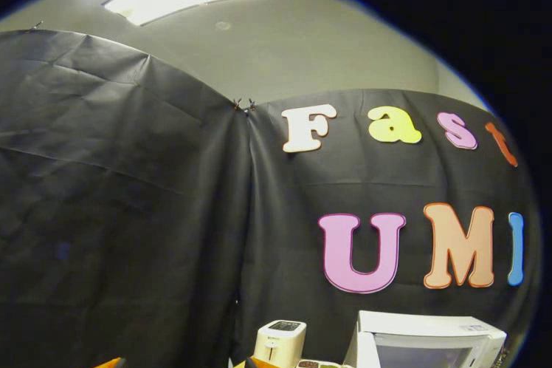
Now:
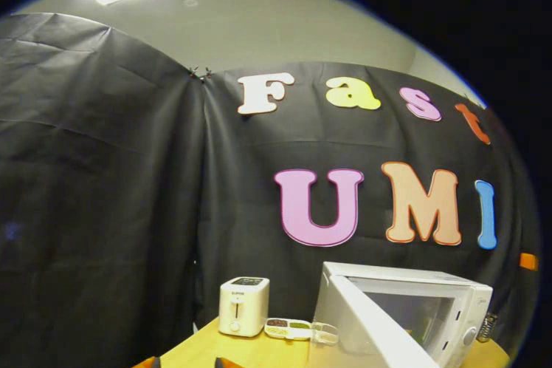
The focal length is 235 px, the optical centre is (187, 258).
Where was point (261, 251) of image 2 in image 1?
[301, 295]
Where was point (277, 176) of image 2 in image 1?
[321, 221]
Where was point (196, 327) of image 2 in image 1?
[231, 363]
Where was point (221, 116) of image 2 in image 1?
[267, 154]
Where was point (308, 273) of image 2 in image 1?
[344, 318]
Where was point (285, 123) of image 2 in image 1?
[330, 163]
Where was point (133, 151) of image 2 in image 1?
[182, 195]
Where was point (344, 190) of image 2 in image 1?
[386, 235]
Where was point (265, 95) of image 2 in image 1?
[309, 131]
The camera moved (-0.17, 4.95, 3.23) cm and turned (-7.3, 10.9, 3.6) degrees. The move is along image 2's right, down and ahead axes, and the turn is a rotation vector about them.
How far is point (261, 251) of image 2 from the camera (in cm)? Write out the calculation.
In image 1: (301, 295)
Lens distortion: too large to triangulate
Depth ≈ 78.1 cm
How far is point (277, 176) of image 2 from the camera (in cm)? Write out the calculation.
In image 1: (321, 221)
Lens distortion: too large to triangulate
Depth ≈ 71.9 cm
